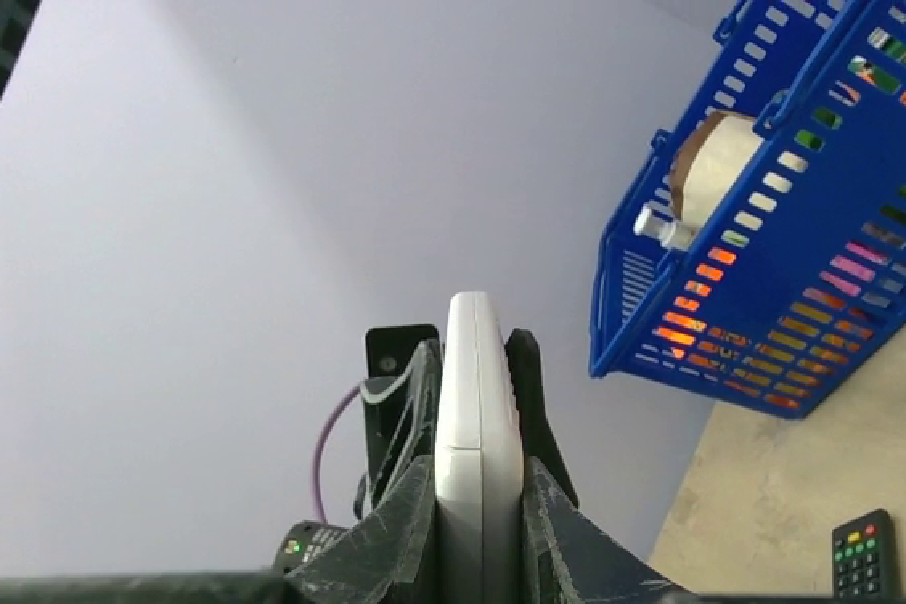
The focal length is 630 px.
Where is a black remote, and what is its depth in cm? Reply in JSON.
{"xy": [863, 542], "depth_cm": 44.1}
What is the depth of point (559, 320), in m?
0.78
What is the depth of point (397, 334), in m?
0.35
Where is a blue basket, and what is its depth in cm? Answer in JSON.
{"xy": [759, 325], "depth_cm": 52.1}
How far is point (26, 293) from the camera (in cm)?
70.2
